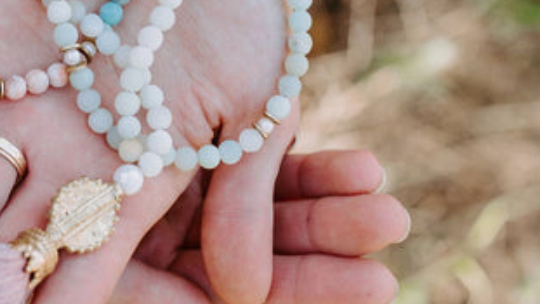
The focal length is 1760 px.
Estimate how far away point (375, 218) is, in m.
0.505
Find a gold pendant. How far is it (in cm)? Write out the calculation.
Position in the image: (70, 226)
Opposite edges: (26, 268), (113, 185)
Apparent size = √((113 − 26)² + (268 − 185)²) = 120 px
Physical size ≈ 3.4 cm
Depth = focal length × physical size ÷ apparent size = 1760 × 3.4 ÷ 120 = 49.9 cm
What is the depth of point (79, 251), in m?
0.489
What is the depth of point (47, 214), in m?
0.495
